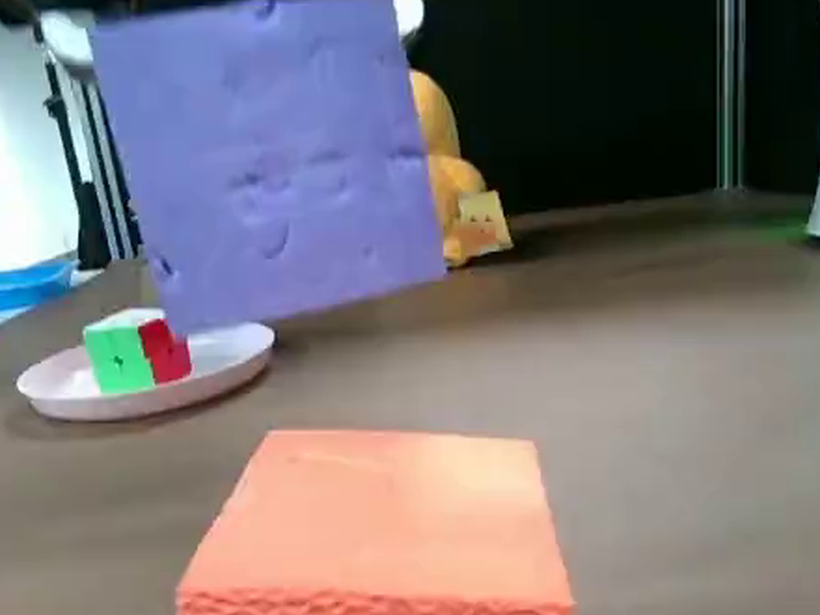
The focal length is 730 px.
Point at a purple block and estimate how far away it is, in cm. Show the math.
Position in the image: (265, 125)
Edge pixels: (238, 3), (300, 312)
Apparent size = sqrt((300 - 238)^2 + (312 - 3)^2) = 315 px
Actual size: about 7.6 cm
Depth = focal length * actual size / apparent size = 730 * 7.6 / 315 = 17.6 cm
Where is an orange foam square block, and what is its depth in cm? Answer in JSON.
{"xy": [377, 604], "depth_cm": 10.7}
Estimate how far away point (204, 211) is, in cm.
17.5
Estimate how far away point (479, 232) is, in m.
0.87
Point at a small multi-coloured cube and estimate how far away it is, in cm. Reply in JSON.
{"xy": [133, 347], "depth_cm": 49.8}
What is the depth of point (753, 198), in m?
1.20
